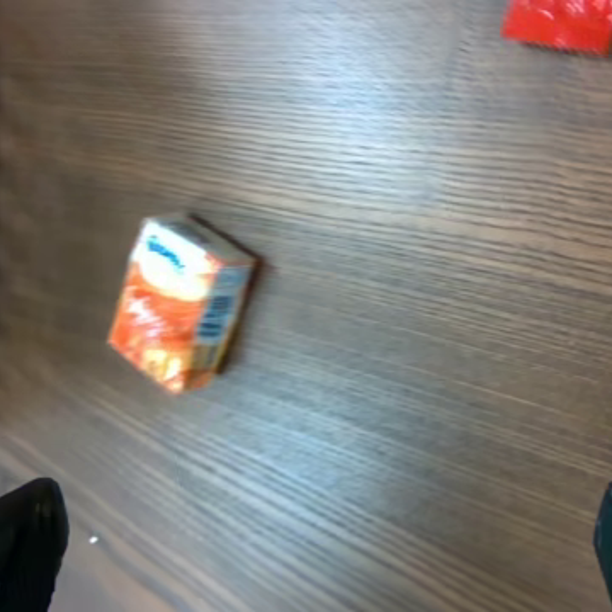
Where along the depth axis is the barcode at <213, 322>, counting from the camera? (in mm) Estimated at 253mm.
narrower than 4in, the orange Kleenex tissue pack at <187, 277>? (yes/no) Yes
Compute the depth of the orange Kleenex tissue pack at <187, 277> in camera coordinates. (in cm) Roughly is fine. The orange Kleenex tissue pack at <187, 277> sits about 24cm away.
